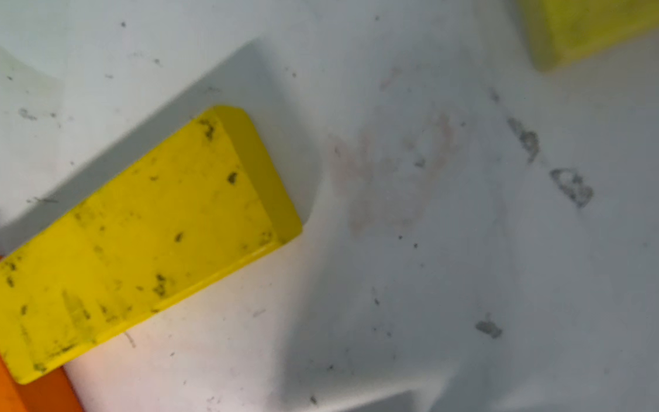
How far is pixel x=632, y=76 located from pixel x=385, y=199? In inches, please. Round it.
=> 2 in
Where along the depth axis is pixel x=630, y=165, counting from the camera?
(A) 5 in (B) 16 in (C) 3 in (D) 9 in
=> C
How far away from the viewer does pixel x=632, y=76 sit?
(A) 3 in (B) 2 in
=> A
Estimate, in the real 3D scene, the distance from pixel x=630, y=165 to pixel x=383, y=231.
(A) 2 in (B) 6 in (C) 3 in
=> A
